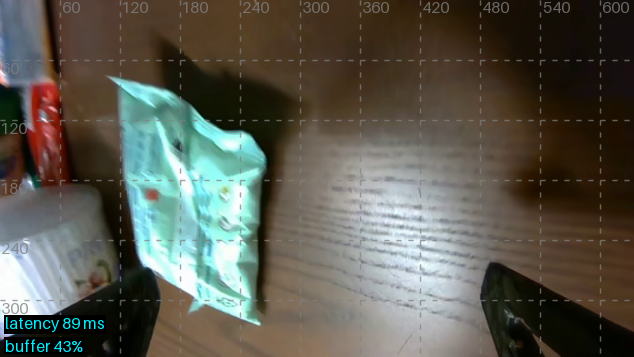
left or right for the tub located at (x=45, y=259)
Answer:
Left.
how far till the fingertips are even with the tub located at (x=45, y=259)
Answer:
74 millimetres.
